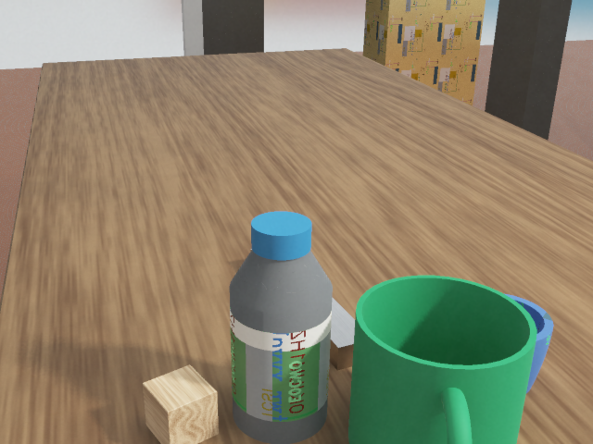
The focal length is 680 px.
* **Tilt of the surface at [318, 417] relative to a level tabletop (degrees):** 90 deg
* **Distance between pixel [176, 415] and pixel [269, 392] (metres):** 0.048 m
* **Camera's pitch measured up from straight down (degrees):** 66 deg
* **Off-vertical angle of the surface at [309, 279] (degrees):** 31 deg
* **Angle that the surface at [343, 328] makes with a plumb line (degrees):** 90 deg
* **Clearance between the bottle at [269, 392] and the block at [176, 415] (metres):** 0.012 m
